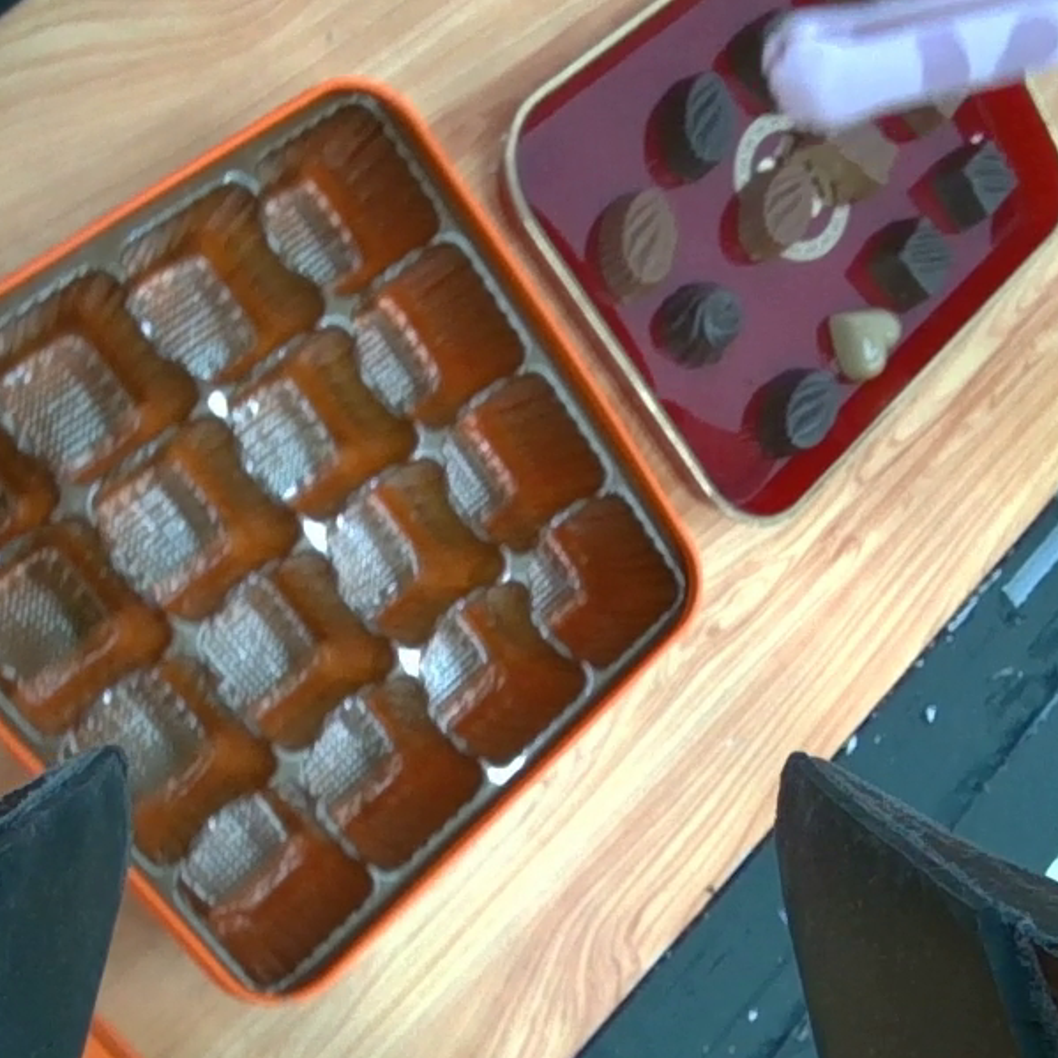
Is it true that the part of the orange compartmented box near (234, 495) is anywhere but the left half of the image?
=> no
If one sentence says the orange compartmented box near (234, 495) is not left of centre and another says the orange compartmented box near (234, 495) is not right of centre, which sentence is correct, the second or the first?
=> the second
